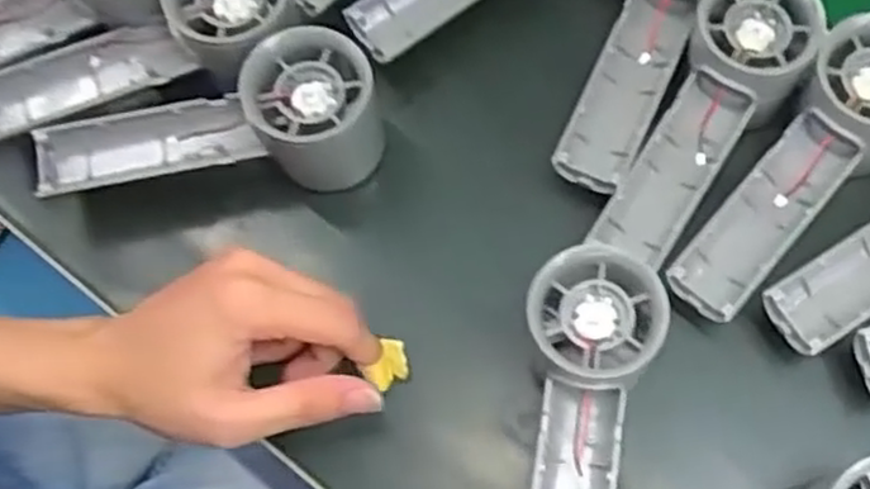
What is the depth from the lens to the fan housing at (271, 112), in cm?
42.5
